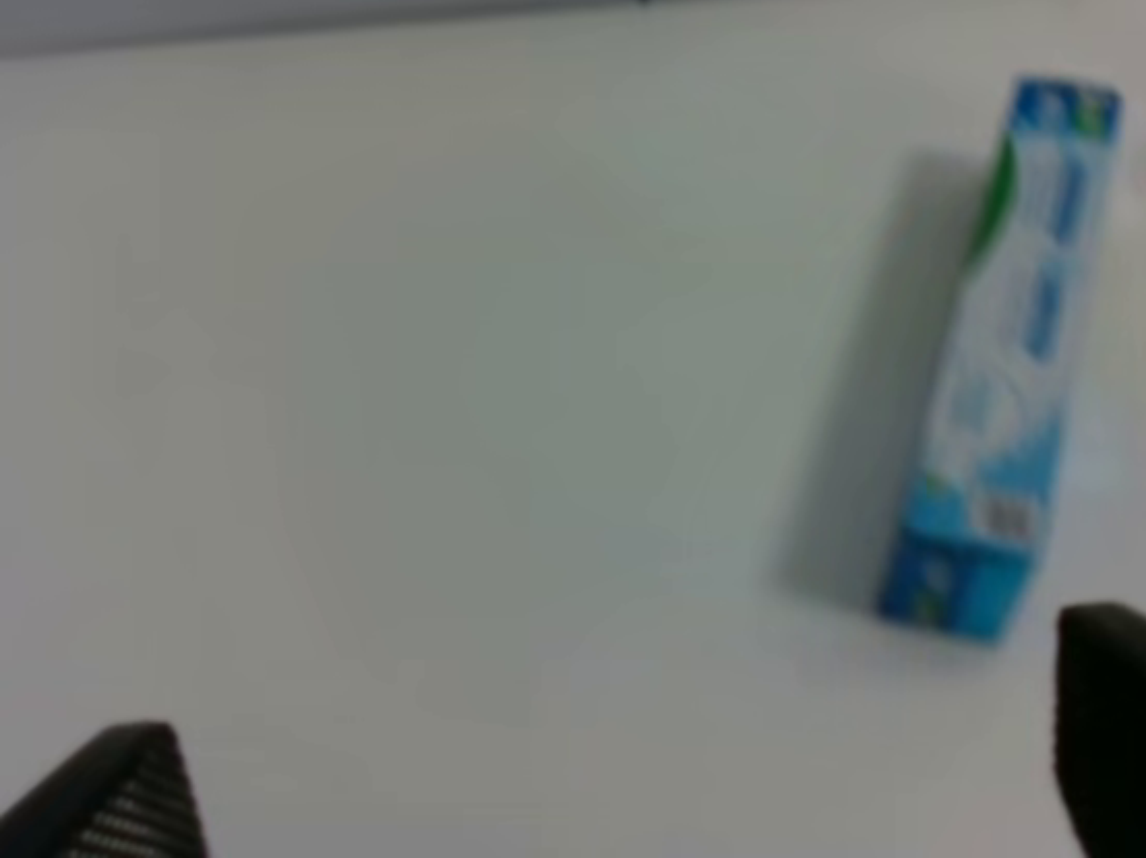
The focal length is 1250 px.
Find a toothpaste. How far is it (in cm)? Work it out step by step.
Location: (1002, 356)
Endpoints: (943, 343), (1073, 370)
Span in the image = sqrt((1073 - 943)**2 + (370 - 343)**2) = 133 px
Real span ~ 4.1 cm
Distance from the camera = focal length * real span / span in the image = 1250 * 4.1 / 133 = 38.5 cm
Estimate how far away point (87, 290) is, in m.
0.51
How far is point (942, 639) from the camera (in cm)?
40.3
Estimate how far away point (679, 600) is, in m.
0.41
